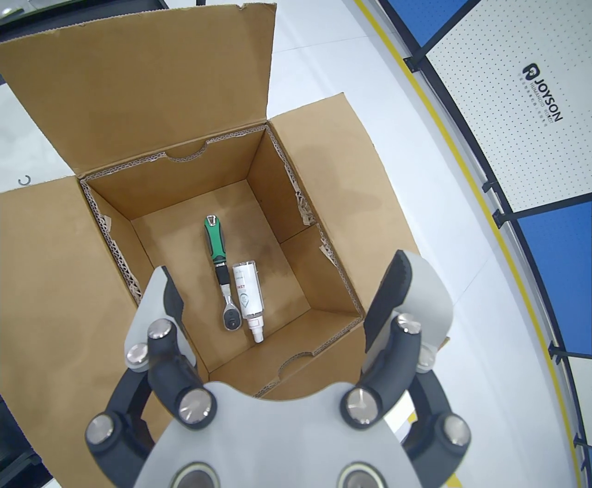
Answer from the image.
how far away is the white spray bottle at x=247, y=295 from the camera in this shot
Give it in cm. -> 36.1
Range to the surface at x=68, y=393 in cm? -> 17.8
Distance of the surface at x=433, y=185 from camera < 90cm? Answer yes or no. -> No.
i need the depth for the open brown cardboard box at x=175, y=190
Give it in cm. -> 34.5
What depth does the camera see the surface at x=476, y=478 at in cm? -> 136.6
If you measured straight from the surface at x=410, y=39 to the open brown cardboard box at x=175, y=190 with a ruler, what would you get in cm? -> 234.7
